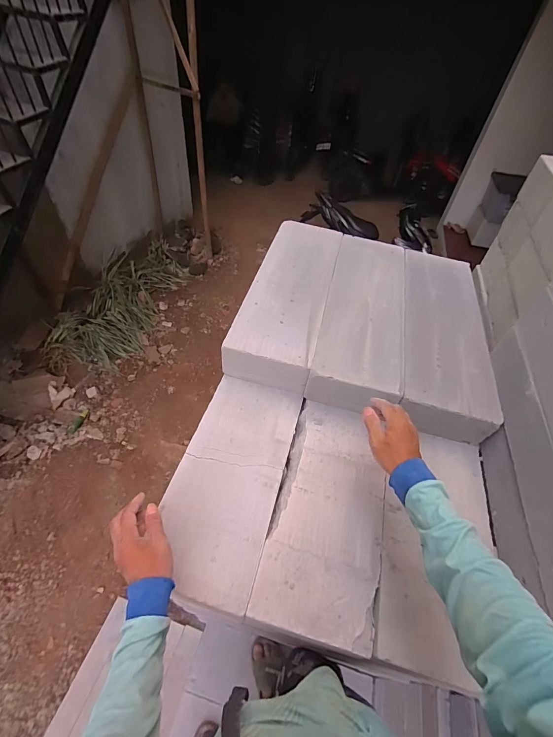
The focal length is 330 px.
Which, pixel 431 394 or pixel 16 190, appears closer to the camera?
pixel 431 394

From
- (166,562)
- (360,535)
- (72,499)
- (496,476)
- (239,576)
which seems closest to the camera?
(166,562)

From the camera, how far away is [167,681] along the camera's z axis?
163.7cm

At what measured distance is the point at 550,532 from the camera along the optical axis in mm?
489

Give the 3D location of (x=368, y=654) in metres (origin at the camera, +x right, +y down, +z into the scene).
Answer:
(0.140, 0.433, 0.502)

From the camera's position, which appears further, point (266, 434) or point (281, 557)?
point (266, 434)

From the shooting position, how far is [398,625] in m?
0.517

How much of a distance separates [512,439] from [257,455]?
48.7 centimetres

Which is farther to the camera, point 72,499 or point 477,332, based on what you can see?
point 72,499

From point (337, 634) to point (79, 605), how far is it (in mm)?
2098

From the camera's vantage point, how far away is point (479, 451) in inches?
28.63

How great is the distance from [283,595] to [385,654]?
167mm

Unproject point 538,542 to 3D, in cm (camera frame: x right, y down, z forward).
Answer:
(40.1, 26.6, 50.8)

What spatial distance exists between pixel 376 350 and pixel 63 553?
241.5 centimetres

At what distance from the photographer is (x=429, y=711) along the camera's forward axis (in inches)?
30.25

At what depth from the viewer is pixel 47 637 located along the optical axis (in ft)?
5.969

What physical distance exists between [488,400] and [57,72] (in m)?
2.630

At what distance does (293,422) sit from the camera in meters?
0.727

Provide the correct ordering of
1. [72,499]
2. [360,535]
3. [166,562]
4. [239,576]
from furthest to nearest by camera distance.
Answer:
[72,499]
[360,535]
[239,576]
[166,562]

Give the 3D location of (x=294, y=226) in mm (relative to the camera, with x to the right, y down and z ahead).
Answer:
(59, -452, 1061)

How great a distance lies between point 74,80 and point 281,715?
111.70 inches

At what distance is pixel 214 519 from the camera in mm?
582

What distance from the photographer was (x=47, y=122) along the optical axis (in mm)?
1881
